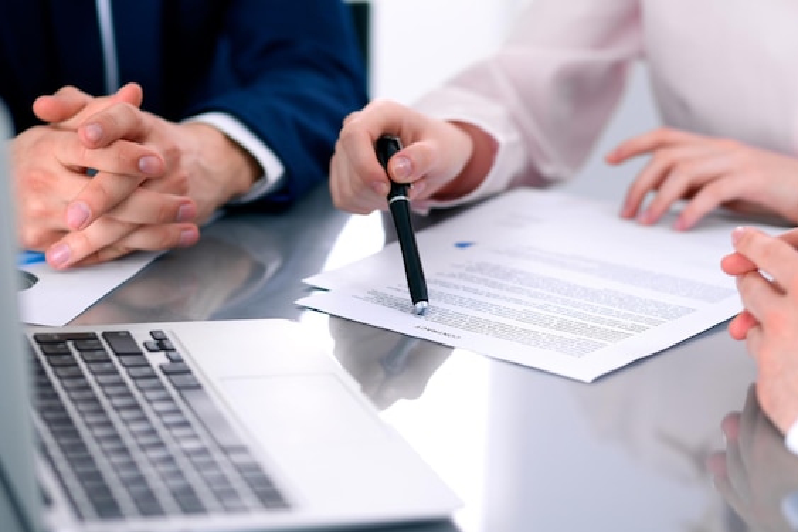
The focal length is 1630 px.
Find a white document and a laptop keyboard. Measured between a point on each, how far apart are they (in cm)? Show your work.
White document: pixel (547, 283), depth ≈ 101.0 cm
Laptop keyboard: pixel (138, 430), depth ≈ 77.4 cm
Difference across the image ≈ 22.1 cm
Depth difference = 101.0 − 77.4 = 23.6 cm
Distance = √(difference across the image² + depth difference²) = √(22.1² + 23.6²) = 32.3 cm
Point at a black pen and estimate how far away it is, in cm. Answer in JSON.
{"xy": [404, 227], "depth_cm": 100.6}
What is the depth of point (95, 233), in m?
1.022
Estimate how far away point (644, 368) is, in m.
0.904
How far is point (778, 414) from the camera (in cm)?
82.7
